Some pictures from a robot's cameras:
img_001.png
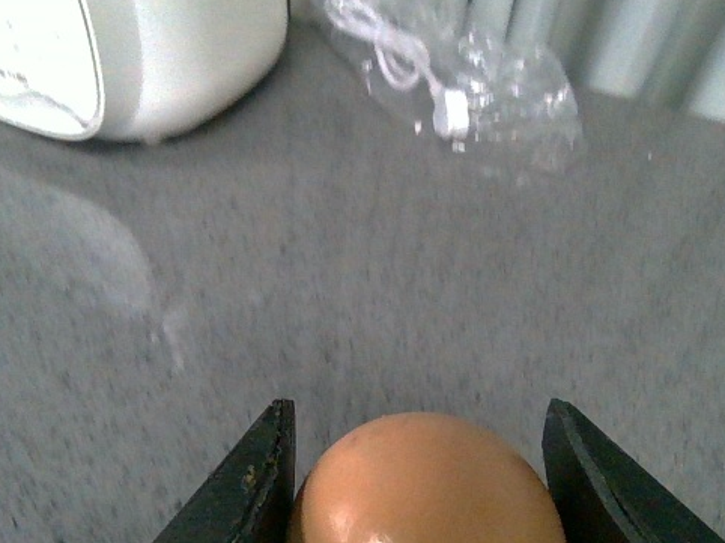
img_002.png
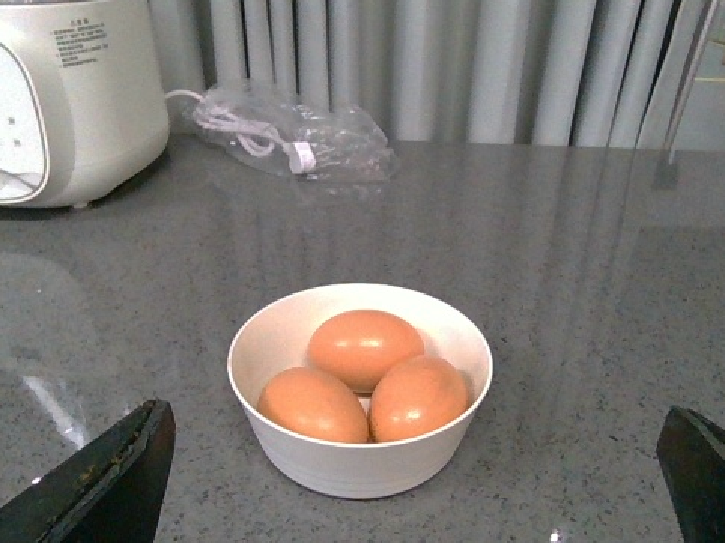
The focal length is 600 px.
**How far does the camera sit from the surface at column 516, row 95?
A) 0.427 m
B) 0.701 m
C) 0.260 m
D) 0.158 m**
B

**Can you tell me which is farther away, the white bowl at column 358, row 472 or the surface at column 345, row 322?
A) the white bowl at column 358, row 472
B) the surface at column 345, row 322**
B

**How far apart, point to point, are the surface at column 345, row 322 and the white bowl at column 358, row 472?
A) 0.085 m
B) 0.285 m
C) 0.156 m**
A

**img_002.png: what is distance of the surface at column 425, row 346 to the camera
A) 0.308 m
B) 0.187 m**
A

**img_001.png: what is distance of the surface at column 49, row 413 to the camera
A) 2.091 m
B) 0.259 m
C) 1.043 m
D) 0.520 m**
B

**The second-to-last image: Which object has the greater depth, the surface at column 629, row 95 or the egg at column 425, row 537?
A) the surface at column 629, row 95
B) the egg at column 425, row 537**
A

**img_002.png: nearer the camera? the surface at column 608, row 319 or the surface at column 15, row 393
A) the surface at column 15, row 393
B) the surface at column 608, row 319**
A

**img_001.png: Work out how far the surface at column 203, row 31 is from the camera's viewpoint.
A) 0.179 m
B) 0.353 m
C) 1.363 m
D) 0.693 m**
B

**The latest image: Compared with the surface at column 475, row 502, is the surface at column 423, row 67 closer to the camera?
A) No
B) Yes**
A

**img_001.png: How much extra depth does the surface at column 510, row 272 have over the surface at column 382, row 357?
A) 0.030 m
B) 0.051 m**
B

